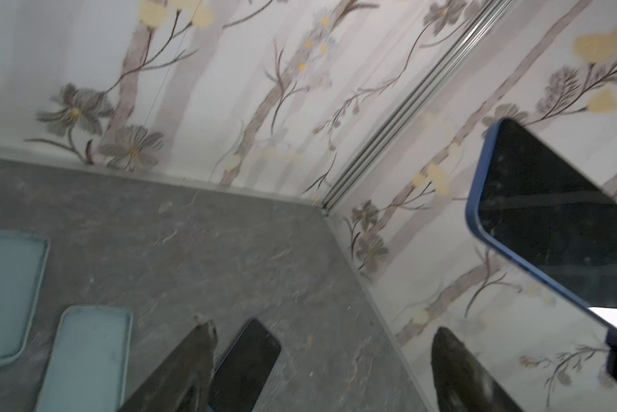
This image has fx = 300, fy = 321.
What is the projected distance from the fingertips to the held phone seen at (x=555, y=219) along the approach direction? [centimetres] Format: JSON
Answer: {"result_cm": 7.1}
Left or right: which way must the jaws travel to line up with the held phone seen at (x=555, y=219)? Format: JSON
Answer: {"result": "right"}
